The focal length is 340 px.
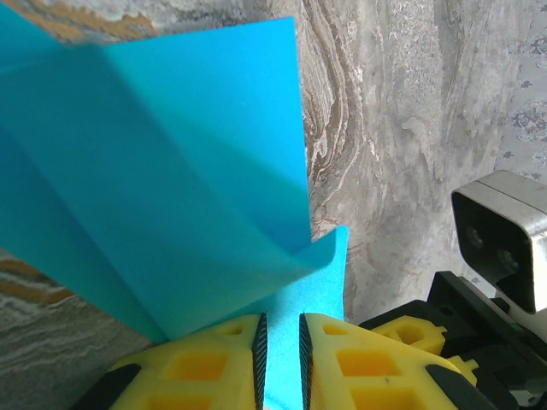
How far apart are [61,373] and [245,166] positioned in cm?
5.3

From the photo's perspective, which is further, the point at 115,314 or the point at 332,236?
the point at 332,236

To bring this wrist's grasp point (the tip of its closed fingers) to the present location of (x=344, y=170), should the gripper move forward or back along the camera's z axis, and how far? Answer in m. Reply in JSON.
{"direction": "forward", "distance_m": 0.032}

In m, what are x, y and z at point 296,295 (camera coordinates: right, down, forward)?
(0.006, 0.027, 0.102)

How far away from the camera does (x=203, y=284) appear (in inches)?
3.03

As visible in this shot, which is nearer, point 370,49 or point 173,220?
point 173,220

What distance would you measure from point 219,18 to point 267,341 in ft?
0.276

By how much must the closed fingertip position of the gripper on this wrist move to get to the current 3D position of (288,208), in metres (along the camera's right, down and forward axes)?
(0.002, -0.034, 0.005)

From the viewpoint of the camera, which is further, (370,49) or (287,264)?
(370,49)

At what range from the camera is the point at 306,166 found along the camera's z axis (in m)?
0.104

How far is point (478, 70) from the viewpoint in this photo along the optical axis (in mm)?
277

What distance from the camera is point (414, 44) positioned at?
15.3 cm

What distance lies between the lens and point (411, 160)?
18.6 centimetres

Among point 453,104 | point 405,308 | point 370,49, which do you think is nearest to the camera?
point 370,49

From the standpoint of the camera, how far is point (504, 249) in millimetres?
123

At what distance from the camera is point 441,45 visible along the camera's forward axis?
0.183m

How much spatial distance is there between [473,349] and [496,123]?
403 mm

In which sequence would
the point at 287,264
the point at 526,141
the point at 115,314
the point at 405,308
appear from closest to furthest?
1. the point at 115,314
2. the point at 287,264
3. the point at 405,308
4. the point at 526,141

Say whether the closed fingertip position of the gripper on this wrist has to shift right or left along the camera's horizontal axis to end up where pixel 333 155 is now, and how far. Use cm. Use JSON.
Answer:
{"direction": "right", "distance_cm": 1.8}

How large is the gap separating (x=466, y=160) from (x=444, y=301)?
0.673ft

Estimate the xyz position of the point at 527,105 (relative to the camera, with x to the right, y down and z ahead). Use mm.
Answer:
(415, -166, 551)

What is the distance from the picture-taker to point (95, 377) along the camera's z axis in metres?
0.063

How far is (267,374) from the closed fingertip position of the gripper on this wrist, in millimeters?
22

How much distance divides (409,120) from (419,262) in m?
0.135

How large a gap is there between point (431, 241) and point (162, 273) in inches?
10.22

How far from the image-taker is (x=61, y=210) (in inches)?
2.03

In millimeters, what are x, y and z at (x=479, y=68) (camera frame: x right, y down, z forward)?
(169, -115, 278)
